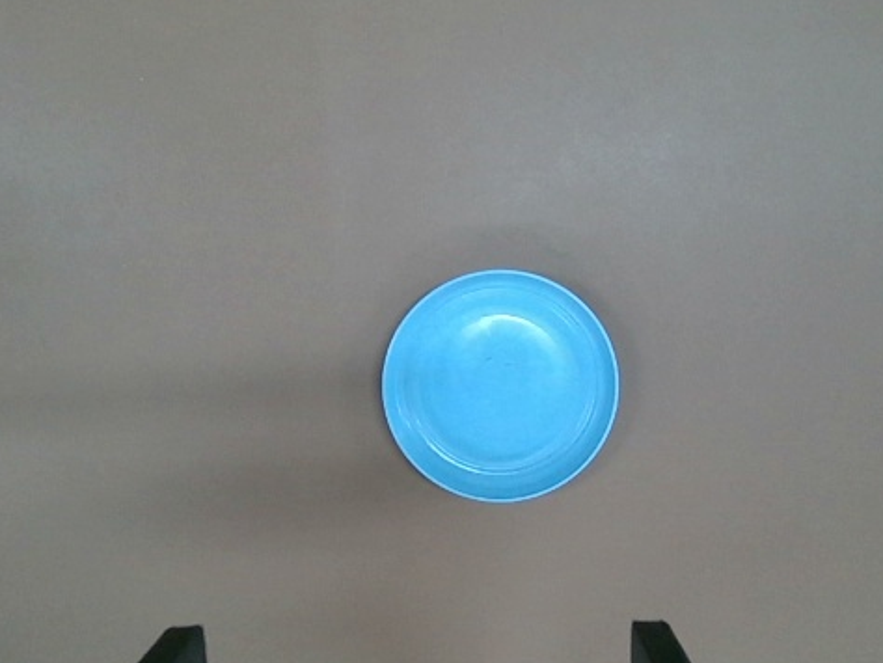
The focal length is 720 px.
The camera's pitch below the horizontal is 83 deg.
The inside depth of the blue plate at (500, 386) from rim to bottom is 1.8 cm.
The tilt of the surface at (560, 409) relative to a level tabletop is 10 deg.
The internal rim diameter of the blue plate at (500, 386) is 18.3 cm.
